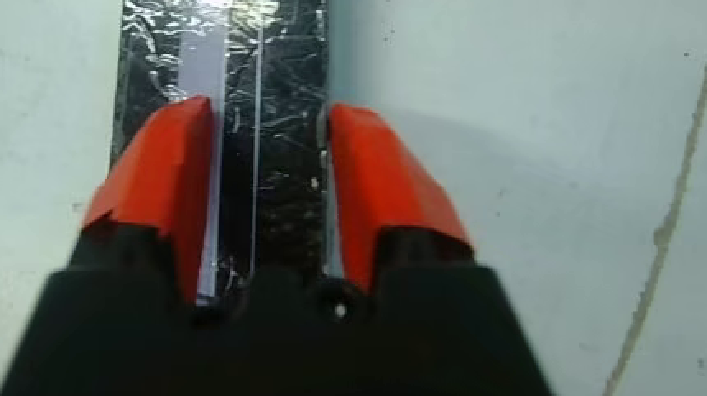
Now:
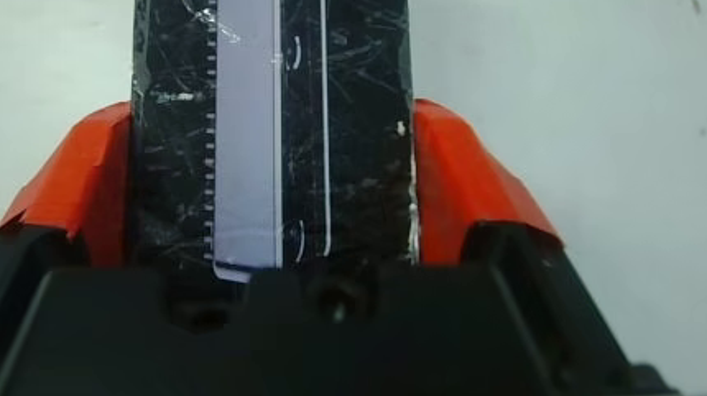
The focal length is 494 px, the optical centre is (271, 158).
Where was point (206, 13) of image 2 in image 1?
moved
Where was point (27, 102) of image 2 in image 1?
out of view
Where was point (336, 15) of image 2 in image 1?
moved
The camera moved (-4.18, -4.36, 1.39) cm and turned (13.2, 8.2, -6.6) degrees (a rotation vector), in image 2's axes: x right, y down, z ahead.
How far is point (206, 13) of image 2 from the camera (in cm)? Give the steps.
In image 1: it moved, so can't triangulate
Estimated depth ≈ 11.1 cm
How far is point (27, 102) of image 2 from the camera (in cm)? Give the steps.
In image 1: out of view, so can't triangulate
Estimated depth ≈ 16.1 cm
